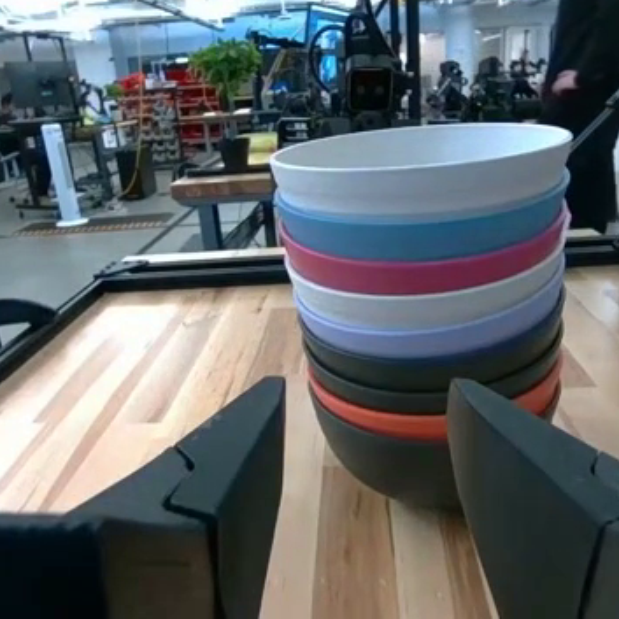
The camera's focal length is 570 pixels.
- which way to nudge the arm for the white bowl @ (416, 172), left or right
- right
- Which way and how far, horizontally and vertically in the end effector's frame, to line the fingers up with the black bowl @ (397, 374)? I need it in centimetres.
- right 2.4 cm, down 6.7 cm
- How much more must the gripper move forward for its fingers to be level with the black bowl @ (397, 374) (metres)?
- about 0.149 m
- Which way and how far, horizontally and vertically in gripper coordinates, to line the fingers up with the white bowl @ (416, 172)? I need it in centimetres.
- right 2.7 cm, up 2.8 cm
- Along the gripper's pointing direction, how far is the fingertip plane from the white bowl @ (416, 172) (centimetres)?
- about 14.0 cm
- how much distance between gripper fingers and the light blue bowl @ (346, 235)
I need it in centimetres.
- about 15.1 cm
